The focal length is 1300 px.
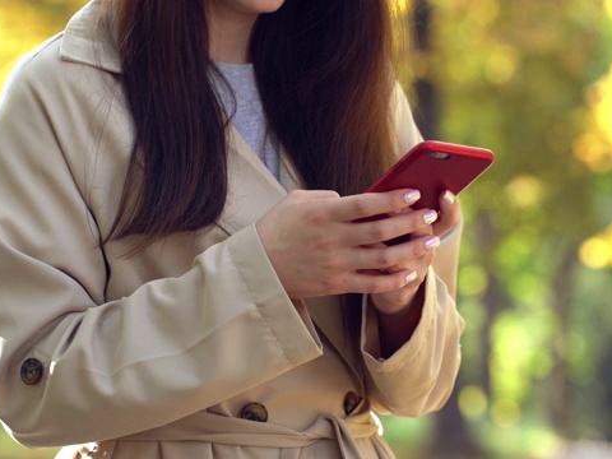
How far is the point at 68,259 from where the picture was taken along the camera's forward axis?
1.94 m

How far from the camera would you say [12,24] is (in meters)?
9.59

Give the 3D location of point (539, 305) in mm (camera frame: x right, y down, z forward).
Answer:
(6139, 1990, 34103)

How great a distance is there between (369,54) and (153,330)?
0.73 metres

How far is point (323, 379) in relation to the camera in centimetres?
214

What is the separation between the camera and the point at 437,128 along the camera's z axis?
40.9 feet

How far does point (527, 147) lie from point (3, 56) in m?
5.13

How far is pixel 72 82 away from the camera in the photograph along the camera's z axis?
80.8 inches

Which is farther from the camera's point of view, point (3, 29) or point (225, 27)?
point (3, 29)

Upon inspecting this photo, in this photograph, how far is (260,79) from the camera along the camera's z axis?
2.33 m

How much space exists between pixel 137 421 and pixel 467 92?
10.8 metres

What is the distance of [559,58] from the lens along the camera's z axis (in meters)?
11.9

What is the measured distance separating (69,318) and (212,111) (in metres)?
0.42

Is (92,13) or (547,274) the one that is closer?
(92,13)

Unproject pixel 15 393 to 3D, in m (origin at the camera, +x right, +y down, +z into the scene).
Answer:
(-0.43, 0.24, 1.94)

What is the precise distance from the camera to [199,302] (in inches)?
74.6

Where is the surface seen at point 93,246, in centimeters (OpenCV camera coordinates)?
(-32, 3, 198)

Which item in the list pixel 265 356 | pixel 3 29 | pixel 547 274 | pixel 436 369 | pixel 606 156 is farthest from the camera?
pixel 547 274

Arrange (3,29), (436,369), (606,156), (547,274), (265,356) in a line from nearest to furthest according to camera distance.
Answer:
(265,356) < (436,369) < (3,29) < (606,156) < (547,274)

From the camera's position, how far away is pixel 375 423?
7.54ft

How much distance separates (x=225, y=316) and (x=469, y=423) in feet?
41.8

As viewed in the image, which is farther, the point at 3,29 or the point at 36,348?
the point at 3,29

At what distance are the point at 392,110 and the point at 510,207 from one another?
37.2 feet
